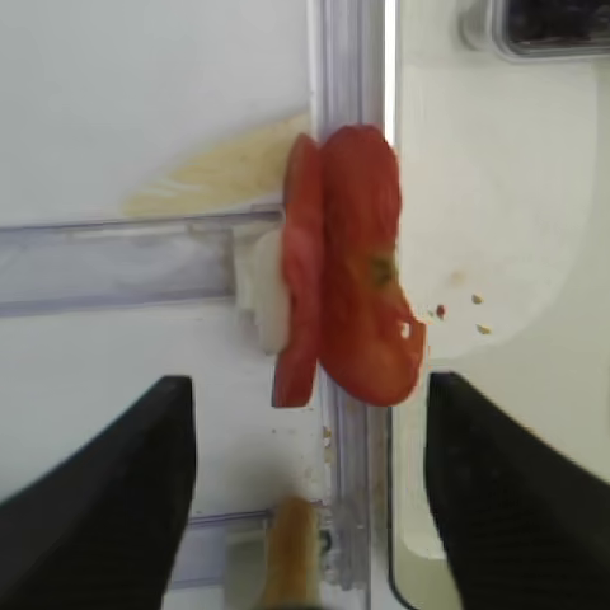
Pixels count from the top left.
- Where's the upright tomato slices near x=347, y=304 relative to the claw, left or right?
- right
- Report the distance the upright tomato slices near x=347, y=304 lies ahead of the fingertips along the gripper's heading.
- 3.2 inches
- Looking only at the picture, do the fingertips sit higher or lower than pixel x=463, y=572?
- higher
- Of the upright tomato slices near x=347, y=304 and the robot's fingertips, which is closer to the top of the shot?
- the upright tomato slices near x=347, y=304
